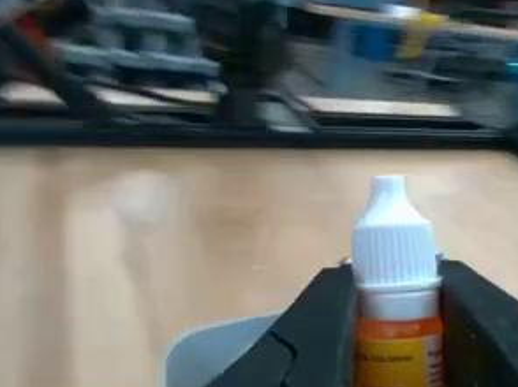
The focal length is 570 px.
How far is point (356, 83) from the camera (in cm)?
273.0
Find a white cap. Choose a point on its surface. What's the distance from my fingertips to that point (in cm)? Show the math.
Where the fingertips would meet: pixel (395, 282), depth ≈ 10.9 cm
White cap: pixel (393, 233), depth ≈ 10.0 cm
Forward = object depth - fingertip depth = 10.0 - 10.9 = -0.9 cm
Right of the fingertips ≈ -0.1 cm
Down from the fingertips ≈ -1.0 cm
Total distance = √(forward² + right² + down²) = √((-0.9)² + (-0.1)² + (-1.0)²) = 1.3 cm
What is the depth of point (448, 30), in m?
2.413
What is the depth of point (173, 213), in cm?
45.8
